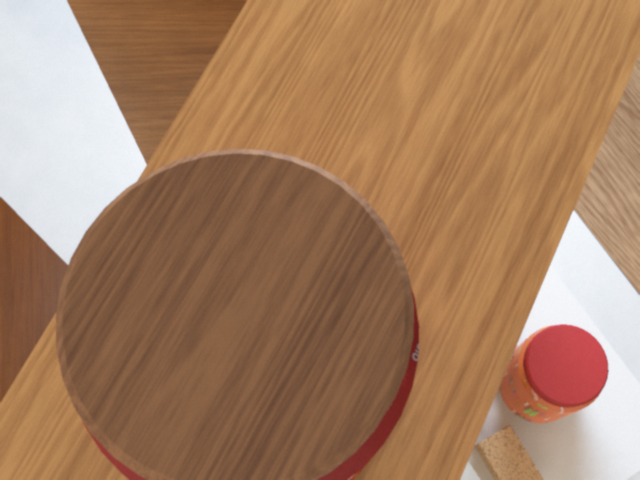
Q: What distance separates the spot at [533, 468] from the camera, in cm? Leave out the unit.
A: 85.0
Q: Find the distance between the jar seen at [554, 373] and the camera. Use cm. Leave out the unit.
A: 78.5
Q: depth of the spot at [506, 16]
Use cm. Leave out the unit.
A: 34.7
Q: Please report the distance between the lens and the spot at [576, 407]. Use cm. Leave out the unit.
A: 79.2
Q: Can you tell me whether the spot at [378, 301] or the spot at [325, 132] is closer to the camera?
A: spot at [378, 301]
